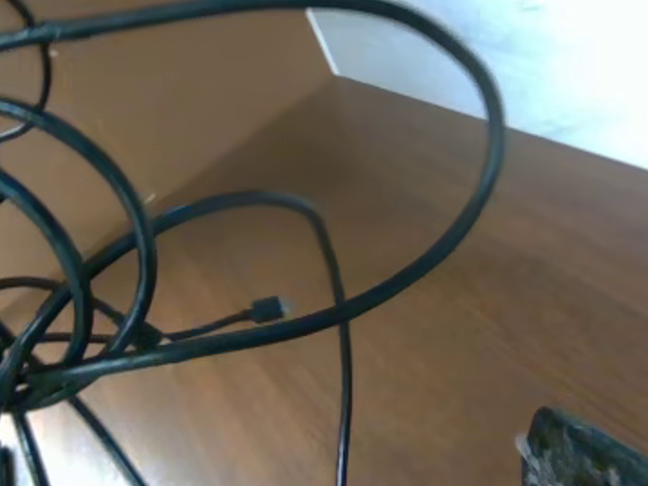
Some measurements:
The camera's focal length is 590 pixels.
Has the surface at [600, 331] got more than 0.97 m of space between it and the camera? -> No
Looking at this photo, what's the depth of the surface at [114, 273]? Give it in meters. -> It's roughly 0.899 m from the lens.
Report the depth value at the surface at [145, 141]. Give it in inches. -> Around 38.5 in.
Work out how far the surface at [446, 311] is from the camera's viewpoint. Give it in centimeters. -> I'd say 59.3 cm.
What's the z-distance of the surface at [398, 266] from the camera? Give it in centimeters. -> Estimated at 66.6 cm.
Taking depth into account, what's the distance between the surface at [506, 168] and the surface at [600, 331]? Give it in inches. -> Best guess: 10.1 in.
